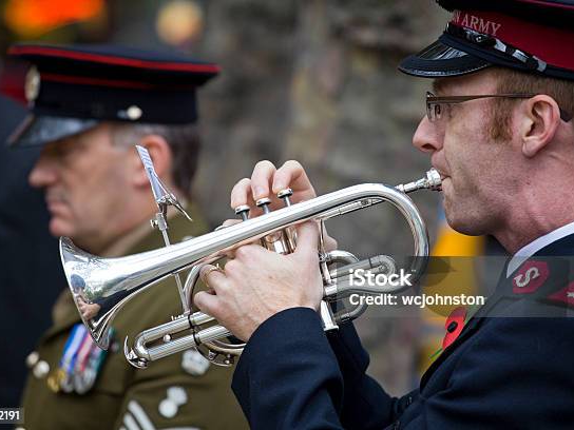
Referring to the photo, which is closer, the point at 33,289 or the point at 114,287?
the point at 114,287

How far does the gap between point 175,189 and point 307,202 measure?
2.73 metres

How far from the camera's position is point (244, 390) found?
460 cm

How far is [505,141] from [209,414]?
192 centimetres

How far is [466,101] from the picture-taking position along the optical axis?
179 inches

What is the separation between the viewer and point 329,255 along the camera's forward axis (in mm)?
4840

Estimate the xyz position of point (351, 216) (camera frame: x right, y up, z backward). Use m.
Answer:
(0.31, -0.01, -10.63)

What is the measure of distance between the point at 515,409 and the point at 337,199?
35.2 inches

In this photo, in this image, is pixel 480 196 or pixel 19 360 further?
pixel 19 360

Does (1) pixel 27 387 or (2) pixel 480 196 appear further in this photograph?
(1) pixel 27 387

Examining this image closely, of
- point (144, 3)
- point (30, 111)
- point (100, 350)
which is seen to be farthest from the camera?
point (144, 3)

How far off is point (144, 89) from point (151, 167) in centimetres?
239

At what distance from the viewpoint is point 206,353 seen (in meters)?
5.10

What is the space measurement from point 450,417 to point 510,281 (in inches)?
15.6

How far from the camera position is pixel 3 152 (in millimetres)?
8808

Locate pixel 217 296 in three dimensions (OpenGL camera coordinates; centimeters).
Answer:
(-14, -17, -461)

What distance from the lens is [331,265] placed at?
16.0ft

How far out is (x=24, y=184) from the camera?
8535mm

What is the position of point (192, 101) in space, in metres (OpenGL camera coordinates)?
(-0.33, 0.39, -7.74)

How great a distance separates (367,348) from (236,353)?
584cm

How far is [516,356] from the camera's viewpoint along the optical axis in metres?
4.03

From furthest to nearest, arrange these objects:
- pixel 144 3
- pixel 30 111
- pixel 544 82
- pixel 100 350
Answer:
pixel 144 3
pixel 30 111
pixel 100 350
pixel 544 82

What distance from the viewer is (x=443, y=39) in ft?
15.5
